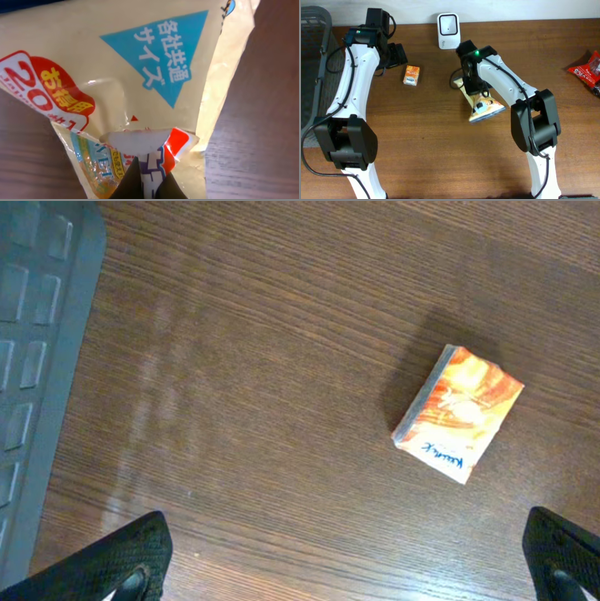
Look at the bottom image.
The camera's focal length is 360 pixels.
The small orange box seen at (460,412) is approximately 53 mm in width.
